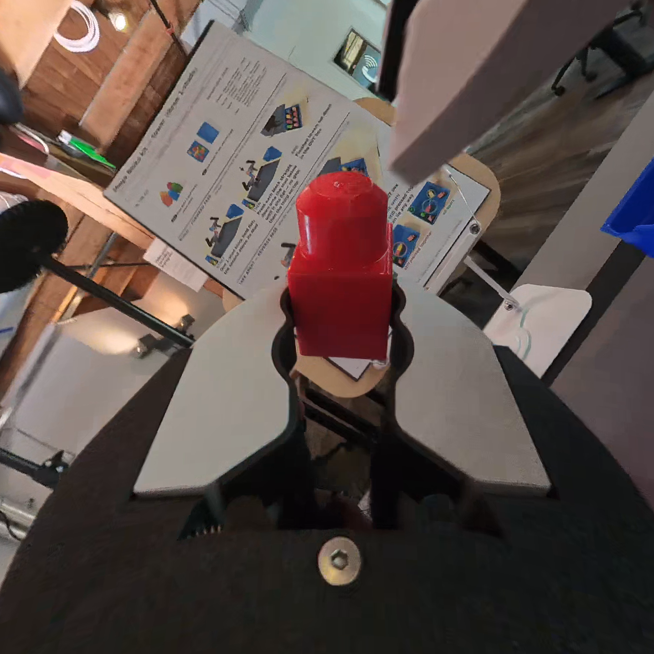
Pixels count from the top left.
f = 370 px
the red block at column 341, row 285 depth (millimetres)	108
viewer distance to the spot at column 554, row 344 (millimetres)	429
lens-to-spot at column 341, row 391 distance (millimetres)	473
